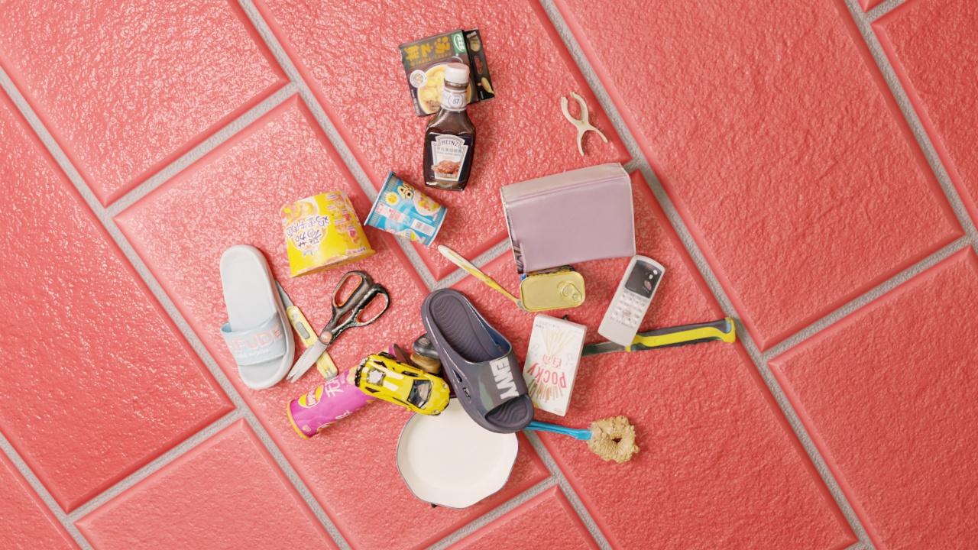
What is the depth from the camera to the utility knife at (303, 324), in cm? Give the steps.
Edge pixels: (276, 283), (333, 377)
Actual span across the view ≈ 18.8 cm
Apparent span = √((333 − 276)² + (377 − 283)²) = 110 px
Focal length ≈ 700 px
Depth = focal length × actual span ÷ apparent span = 700 × 18.8 ÷ 110 = 119.6 cm
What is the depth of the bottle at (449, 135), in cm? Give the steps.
Edge pixels: (458, 63), (444, 189)
Actual span across the view ≈ 19.7 cm
Apparent span = √((458 − 444)² + (189 − 63)²) = 127 px
Depth = focal length × actual span ÷ apparent span = 700 × 19.7 ÷ 127 = 108.6 cm
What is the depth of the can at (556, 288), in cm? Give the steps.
Edge pixels: (520, 293), (584, 284)
Actual span across the view ≈ 10.5 cm
Apparent span = √((584 − 520)² + (293 − 284)²) = 65 px
Depth = focal length × actual span ÷ apparent span = 700 × 10.5 ÷ 65 = 113.1 cm
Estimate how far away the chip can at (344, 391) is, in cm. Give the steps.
Edge pixels: (291, 424), (408, 358)
Actual span across the view ≈ 22.7 cm
Apparent span = √((408 − 291)² + (424 − 358)²) = 134 px
Depth = focal length × actual span ÷ apparent span = 700 × 22.7 ÷ 134 = 118.6 cm
